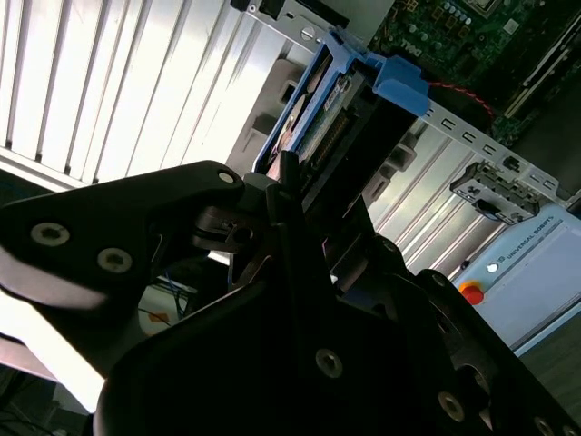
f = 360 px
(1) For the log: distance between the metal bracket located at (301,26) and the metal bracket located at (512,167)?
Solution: From the metal bracket located at (301,26) to the metal bracket located at (512,167) it is 0.207 metres.
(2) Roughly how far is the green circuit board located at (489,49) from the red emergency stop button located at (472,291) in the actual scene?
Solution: distance from the green circuit board located at (489,49) to the red emergency stop button located at (472,291) is roughly 0.327 metres
